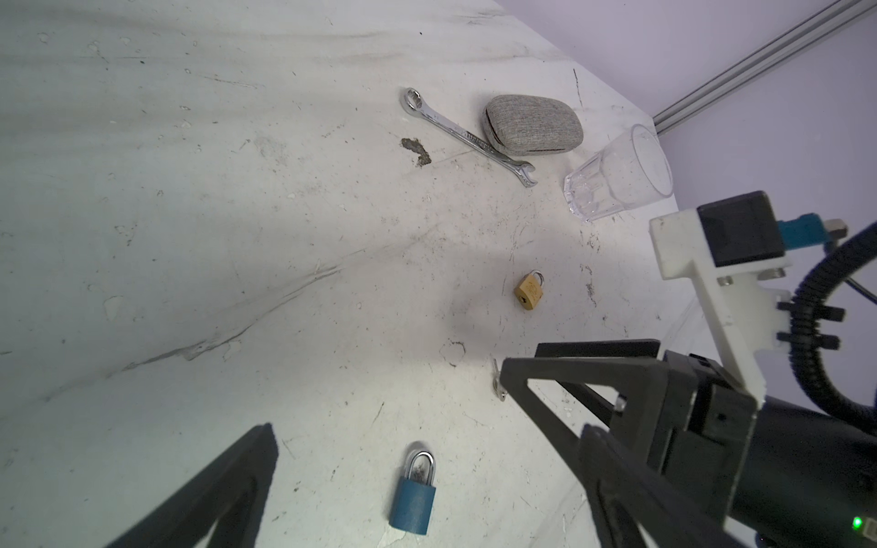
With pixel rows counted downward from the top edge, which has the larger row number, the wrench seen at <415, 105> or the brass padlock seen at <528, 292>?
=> The brass padlock
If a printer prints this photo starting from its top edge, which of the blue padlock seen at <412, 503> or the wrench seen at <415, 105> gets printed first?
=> The wrench
